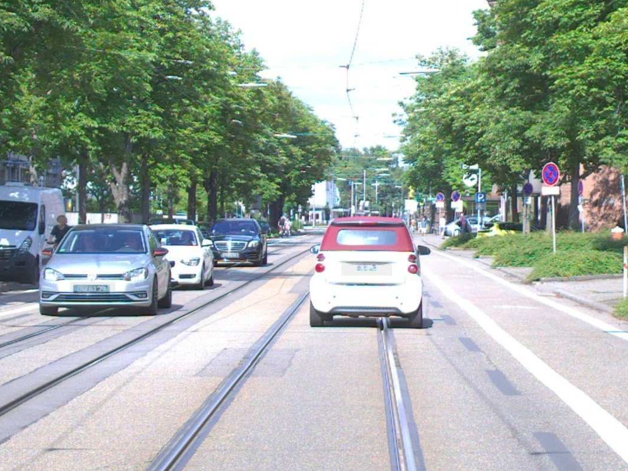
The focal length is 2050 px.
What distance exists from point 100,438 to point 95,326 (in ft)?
46.0

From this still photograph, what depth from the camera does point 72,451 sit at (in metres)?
13.1

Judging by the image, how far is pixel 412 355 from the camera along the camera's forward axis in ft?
75.3

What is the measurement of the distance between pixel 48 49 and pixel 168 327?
20.9 metres

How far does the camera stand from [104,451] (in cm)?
1321

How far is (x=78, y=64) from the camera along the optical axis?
167 ft

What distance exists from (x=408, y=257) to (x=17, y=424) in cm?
1338

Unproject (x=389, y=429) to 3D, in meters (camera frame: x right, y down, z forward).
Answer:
(0.55, 1.39, 14.69)

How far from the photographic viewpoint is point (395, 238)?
91.0 ft

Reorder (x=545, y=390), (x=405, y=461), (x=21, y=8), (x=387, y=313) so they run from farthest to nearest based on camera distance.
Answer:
(x=21, y=8), (x=387, y=313), (x=545, y=390), (x=405, y=461)

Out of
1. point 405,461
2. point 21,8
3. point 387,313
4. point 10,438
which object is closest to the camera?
point 405,461

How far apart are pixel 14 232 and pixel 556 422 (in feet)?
121

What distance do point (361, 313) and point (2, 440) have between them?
1404 cm

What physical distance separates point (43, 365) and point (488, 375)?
4.46 m

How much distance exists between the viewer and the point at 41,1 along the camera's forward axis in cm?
4469

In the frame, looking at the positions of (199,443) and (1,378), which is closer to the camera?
(199,443)

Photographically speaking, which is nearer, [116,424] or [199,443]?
[199,443]

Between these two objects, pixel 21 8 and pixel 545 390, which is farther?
pixel 21 8

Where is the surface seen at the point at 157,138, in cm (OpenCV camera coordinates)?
(-604, -373, 7928)

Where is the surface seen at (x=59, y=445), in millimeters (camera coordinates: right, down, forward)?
(-1669, 1371, 13473)

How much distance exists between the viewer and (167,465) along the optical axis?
41.4 ft

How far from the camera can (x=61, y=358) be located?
2160cm

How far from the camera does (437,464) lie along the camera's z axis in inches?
502
